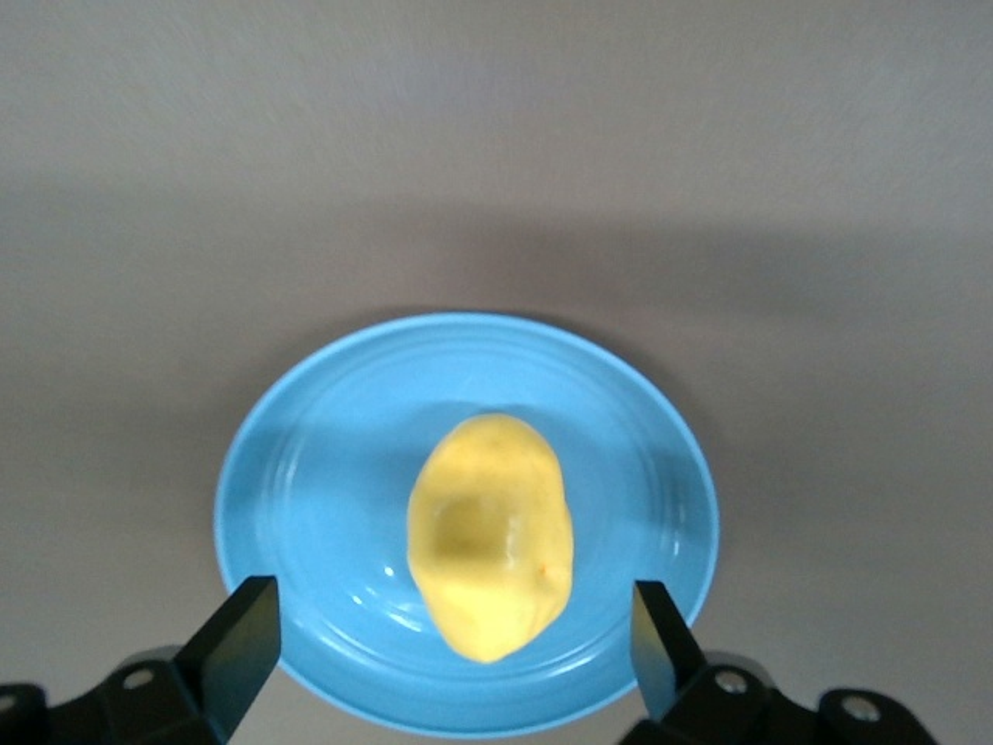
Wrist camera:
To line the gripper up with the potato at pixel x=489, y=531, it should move 7 mm right and 4 mm up.
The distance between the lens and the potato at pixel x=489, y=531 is 199 mm.
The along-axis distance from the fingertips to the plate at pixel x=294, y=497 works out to 84 mm.
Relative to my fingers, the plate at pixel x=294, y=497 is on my left.
